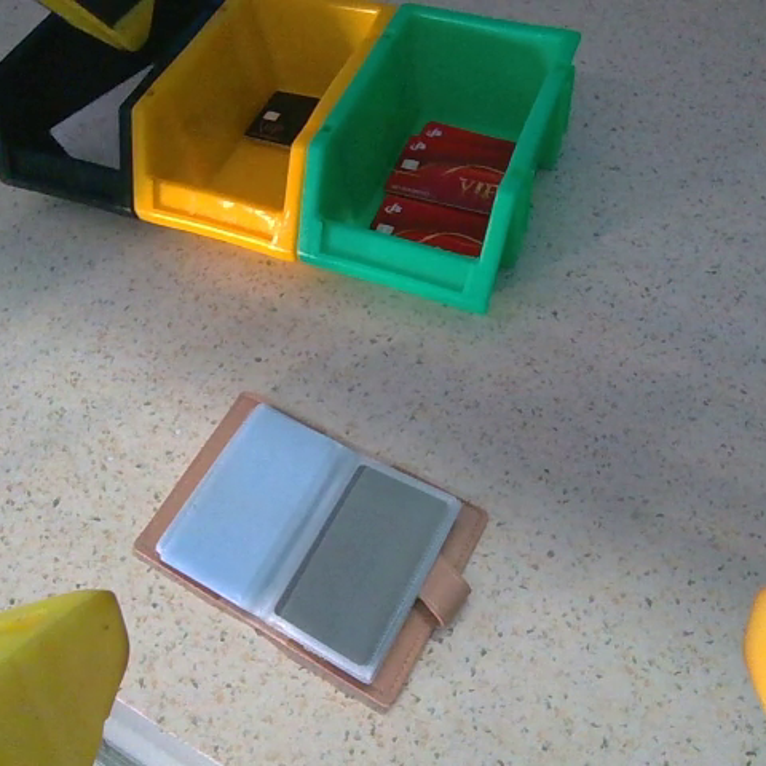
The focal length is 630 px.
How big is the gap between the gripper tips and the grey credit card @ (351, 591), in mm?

218mm.

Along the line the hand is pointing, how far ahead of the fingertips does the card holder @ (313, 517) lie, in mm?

189mm.

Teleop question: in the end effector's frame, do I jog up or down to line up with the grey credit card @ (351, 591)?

Down.

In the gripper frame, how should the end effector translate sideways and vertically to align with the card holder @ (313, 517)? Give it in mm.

Left: 59mm, down: 128mm.

